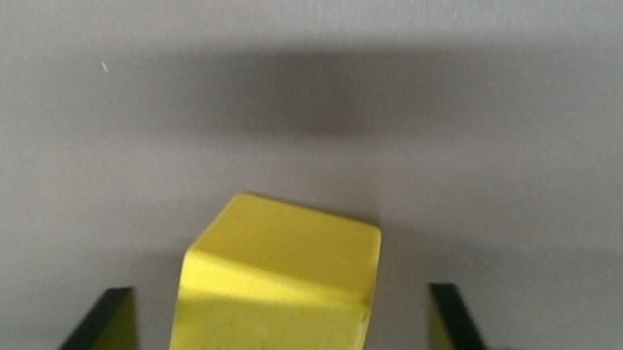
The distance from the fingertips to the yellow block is 12 millimetres.
